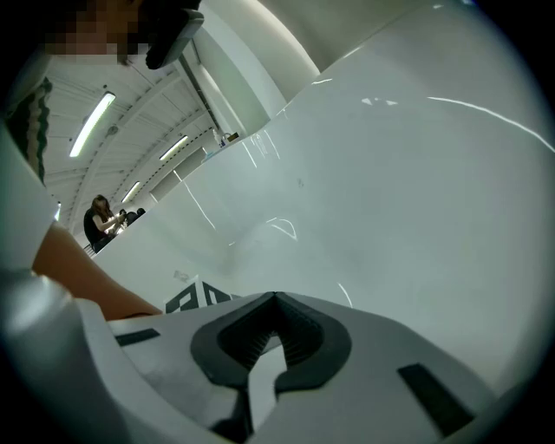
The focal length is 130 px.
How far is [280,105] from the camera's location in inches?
13.90

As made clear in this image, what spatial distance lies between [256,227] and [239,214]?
12.1 centimetres

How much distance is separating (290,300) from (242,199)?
695 millimetres

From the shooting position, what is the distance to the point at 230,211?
723 mm

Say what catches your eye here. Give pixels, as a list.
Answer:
- person [98, 221]

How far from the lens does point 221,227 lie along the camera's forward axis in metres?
0.72

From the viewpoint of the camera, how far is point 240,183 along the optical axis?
27.46 inches

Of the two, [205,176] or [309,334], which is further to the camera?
[205,176]

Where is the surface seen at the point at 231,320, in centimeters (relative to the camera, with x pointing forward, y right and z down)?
(6.5, -2.7, 5.4)

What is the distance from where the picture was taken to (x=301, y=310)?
74 millimetres

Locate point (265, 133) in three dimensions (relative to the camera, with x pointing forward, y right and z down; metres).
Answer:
(0.422, -0.043, -0.340)

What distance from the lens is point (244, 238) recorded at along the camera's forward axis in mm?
738

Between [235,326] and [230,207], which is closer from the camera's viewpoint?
[235,326]

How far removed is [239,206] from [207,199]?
0.617 ft

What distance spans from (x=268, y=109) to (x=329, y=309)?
640 mm

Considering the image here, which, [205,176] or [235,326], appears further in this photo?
[205,176]

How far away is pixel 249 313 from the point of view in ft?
0.24

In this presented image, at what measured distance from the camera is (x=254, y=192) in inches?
27.81
